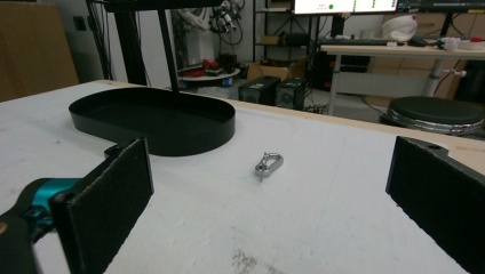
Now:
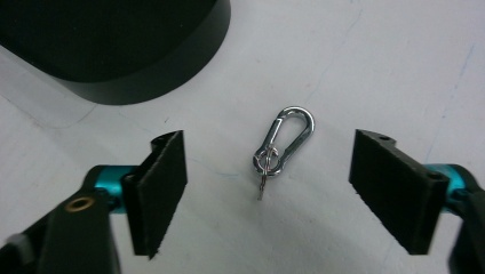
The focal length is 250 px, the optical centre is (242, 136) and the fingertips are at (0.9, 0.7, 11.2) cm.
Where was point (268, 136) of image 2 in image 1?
[261, 161]
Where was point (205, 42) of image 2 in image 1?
[223, 133]
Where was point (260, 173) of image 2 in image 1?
[260, 174]
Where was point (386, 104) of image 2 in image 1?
[314, 154]
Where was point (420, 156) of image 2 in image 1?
[333, 168]
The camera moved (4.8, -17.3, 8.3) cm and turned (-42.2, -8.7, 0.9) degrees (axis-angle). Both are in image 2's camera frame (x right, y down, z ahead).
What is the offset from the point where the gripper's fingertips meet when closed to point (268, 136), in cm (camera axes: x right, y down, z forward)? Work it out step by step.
Match in image 1: (261, 161)
Lens distortion: small
With the camera's turn undone = (261, 161) rotated by (42.2, 8.7, -0.9) degrees = (310, -53)
Shift in y = -53 - 136 = -189 px
Pixels from centre = -53 - 136 = -189 px
Depth = (focal length * move down - pixels from centre * move ahead) / shift = (250 * (-17.3) - (-189) * 8.3) / (-189) = (-4325 - (-1568.7)) / (-189) = -2756.3 / (-189) = 14.6 cm
Right of the camera = (x - centre x) * depth / focal length = (268 - 242) * 14.6 / 250 = 1.5 cm
Down from the camera = (y - centre y) * depth / focal length = (136 - 136) * 14.6 / 250 = 0.0 cm
Offset = (right, down, depth) - fingertips = (1.5, 0.0, 14.6) - (0.9, 0.7, 11.2) = (0.6, -0.7, 3.4) cm
Is that point where the fingertips would close? no
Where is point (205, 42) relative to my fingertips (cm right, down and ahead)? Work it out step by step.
Match in image 1: (223, 133)
Lens distortion: small
With the camera's turn undone = (223, 133) rotated by (42.2, 8.7, -0.9) degrees = (261, -97)
Shift in y = -97 - 42 = -139 px
Pixels from centre = -97 - 136 = -233 px
Depth = (focal length * move down - pixels from centre * move ahead) / shift = (250 * (-17.3) - (-233) * 8.3) / (-139) = (-4325 - (-1933.9)) / (-139) = -2391.1 / (-139) = 17.2 cm
Right of the camera = (x - centre x) * depth / focal length = (205 - 242) * 17.2 / 250 = -2.5 cm
Down from the camera = (y - centre y) * depth / focal length = (42 - 136) * 17.2 / 250 = -6.5 cm
Offset = (right, down, depth) - fingertips = (-2.5, -6.5, 17.2) - (0.9, 0.7, 11.2) = (-3.4, -7.2, 6.0) cm
Is that point where the fingertips would close? no
